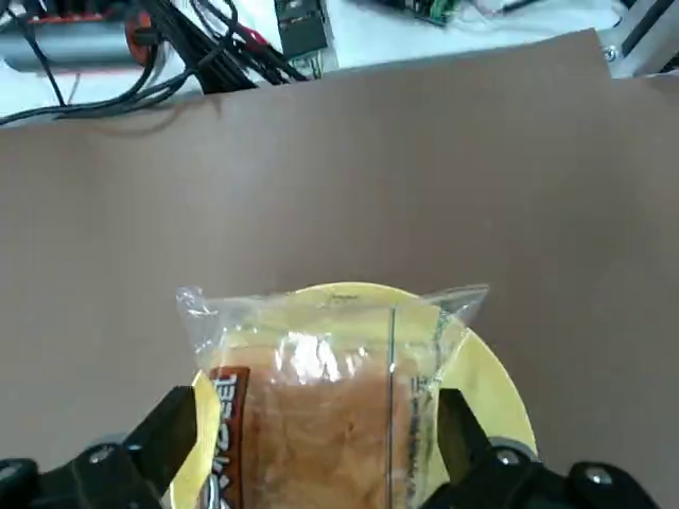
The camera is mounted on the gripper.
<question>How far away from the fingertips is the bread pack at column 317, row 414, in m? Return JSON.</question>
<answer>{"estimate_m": 0.009}</answer>
